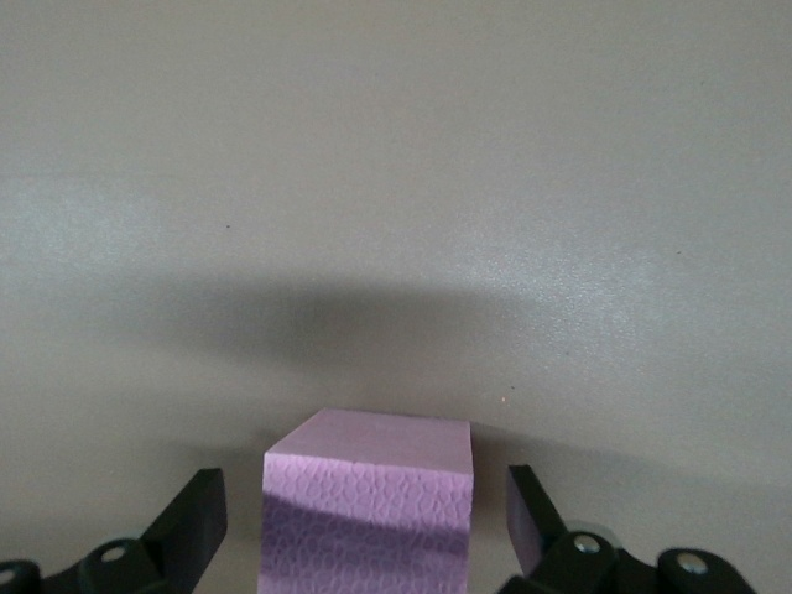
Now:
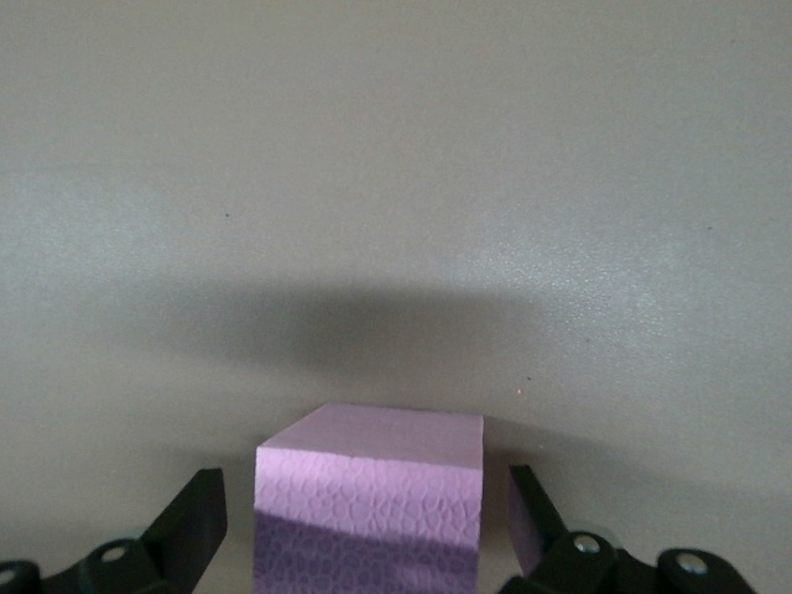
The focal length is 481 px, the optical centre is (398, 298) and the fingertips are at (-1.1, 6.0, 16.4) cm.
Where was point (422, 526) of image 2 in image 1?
[418, 525]
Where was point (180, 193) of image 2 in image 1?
[181, 203]
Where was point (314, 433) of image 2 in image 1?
[316, 439]
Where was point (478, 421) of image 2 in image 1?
[465, 427]
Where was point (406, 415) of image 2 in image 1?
[399, 421]
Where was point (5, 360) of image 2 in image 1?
[2, 362]
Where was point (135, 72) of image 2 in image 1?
[137, 81]
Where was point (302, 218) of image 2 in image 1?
[301, 230]
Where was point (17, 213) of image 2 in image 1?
[16, 218]
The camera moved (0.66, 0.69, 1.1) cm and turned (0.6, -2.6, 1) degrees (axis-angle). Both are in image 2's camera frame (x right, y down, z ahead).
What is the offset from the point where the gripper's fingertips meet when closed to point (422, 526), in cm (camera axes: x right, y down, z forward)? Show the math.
Same point in image 1: (418, 525)
Lens distortion: small
With the camera's turn undone = (418, 525) rotated by (-0.6, 2.6, -1) degrees = (444, 531)
Disparity in x = 444 - 422 = 22 px
Pixels from centre = 444 - 398 = 46 px
Depth = (focal length * move right - pixels from centre * move ahead) / disparity = (481 * 0.66 - 46 * 1.1) / 22 = (317.46 - 50.6) / 22 = 266.86 / 22 = 12.1 cm
Right of the camera = (x - centre x) * depth / focal length = (422 - 398) * 12.1 / 481 = 0.6 cm
Down from the camera = (y - centre y) * depth / focal length = (526 - 298) * 12.1 / 481 = 5.7 cm
From the fingertips = (right, down, depth) - fingertips = (0.6, 5.7, 12.1) - (-1.1, 6.0, 16.4) = (1.7, -0.3, -4.3) cm
Would closing now pinch that exact spot? maybe
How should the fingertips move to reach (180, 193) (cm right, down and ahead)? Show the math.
Same point in image 1: (181, 203)
Lens distortion: small
With the camera's turn undone = (181, 203) rotated by (-0.6, 2.6, -1) degrees = (206, 214)
Disparity in x = 206 - 180 = 26 px
Pixels from centre = 206 - 398 = -192 px
Depth = (focal length * move right - pixels from centre * move ahead) / disparity = (481 * 0.66 - (-192) * 1.1) / 26 = (317.46 - (-211.2)) / 26 = 528.66 / 26 = 20.3 cm
Right of the camera = (x - centre x) * depth / focal length = (180 - 398) * 20.3 / 481 = -9.2 cm
Down from the camera = (y - centre y) * depth / focal length = (193 - 298) * 20.3 / 481 = -4.4 cm
From the fingertips = (right, down, depth) - fingertips = (-9.2, -4.4, 20.3) - (-1.1, 6.0, 16.4) = (-8.1, -10.4, 3.9) cm
Would closing now pinch that exact spot? no
